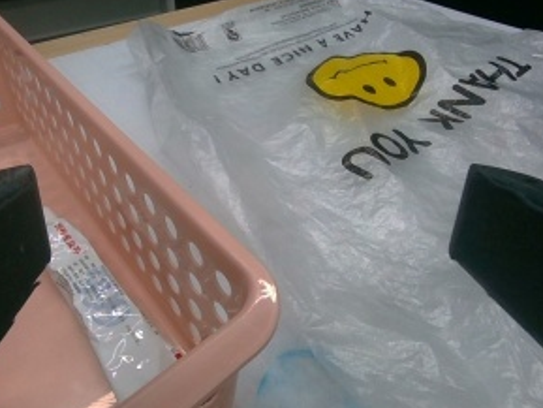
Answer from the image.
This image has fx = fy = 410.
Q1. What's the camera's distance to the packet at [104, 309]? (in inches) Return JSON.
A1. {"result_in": 6.8}

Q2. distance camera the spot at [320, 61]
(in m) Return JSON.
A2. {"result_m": 0.395}

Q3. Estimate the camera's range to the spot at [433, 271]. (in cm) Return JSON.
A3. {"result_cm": 22.5}

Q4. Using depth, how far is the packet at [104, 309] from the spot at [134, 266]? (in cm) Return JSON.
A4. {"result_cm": 2.8}

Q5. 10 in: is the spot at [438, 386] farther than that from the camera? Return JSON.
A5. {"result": false}

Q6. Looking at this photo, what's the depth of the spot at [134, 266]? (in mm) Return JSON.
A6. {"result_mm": 194}

